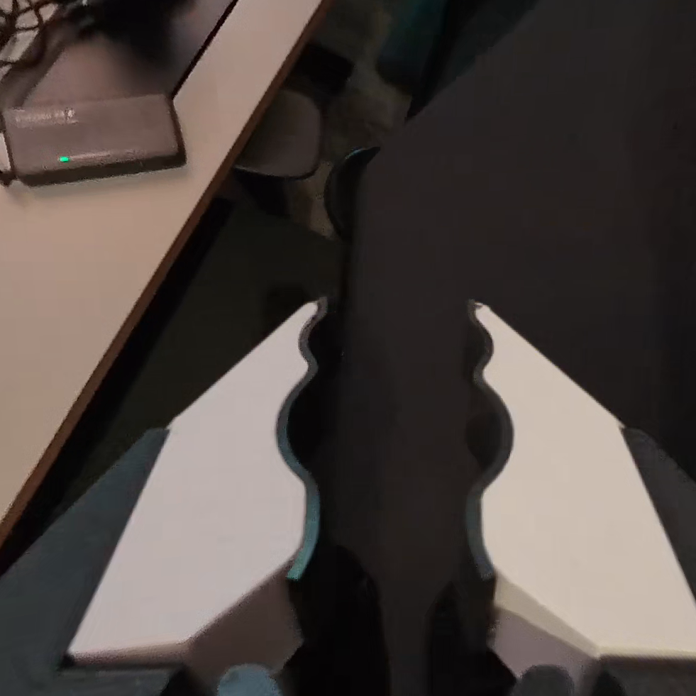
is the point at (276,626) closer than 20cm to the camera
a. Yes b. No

a

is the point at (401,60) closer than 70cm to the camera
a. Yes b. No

b

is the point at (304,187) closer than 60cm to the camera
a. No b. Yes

a

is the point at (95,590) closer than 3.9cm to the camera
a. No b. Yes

a

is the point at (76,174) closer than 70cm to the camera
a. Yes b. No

a

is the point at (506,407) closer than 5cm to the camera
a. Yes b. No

b

